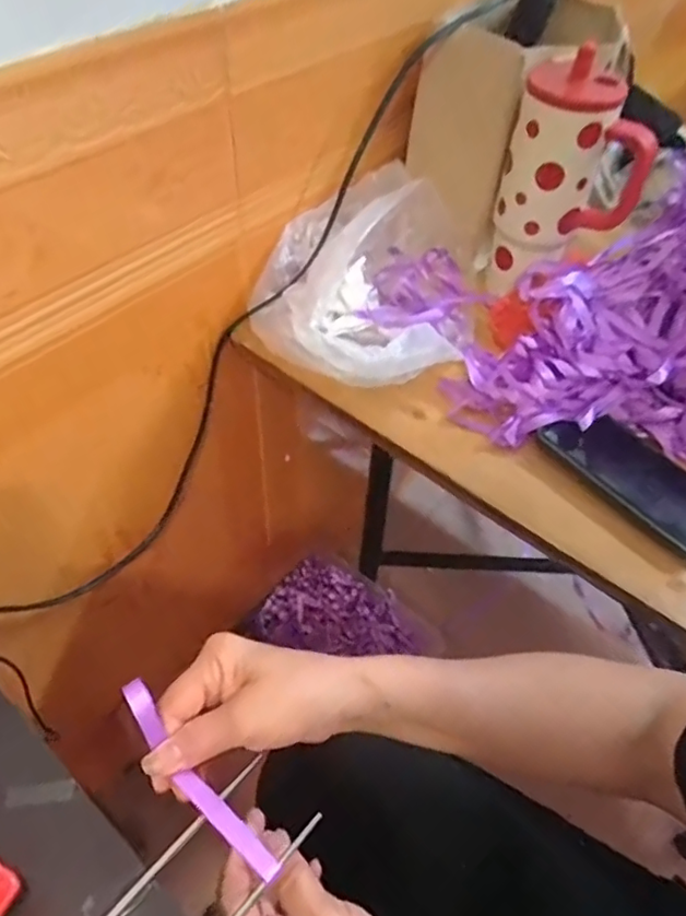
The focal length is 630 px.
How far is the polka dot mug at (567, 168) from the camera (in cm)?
61.1
